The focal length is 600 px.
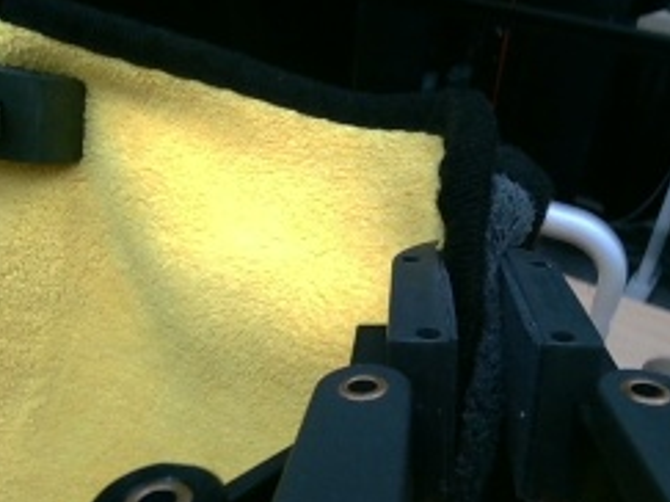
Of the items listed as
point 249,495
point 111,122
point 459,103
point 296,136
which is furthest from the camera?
point 111,122

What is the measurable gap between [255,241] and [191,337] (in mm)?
28

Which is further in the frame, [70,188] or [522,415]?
[70,188]

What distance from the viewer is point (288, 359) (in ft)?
0.388

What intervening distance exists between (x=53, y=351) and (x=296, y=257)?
0.075m

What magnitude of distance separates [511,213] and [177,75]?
9.9 cm

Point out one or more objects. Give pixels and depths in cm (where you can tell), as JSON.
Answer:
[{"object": "white rail", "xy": [588, 238]}, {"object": "towel", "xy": [180, 304], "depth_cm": 15.1}]

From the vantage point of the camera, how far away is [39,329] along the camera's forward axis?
16.6 centimetres

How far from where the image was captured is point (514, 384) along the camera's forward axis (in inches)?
3.08

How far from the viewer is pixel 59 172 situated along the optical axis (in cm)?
16.9

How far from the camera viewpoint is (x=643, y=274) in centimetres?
154.4

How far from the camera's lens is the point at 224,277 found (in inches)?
5.78

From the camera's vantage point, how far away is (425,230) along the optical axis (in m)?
0.107

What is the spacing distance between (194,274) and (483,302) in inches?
3.23

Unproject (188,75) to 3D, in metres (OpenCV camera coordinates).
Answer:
(-0.036, -0.044, 0.159)

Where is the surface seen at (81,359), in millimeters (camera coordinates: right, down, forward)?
(-64, 28, 163)

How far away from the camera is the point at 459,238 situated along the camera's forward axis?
0.314 feet

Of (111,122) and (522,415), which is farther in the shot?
(111,122)
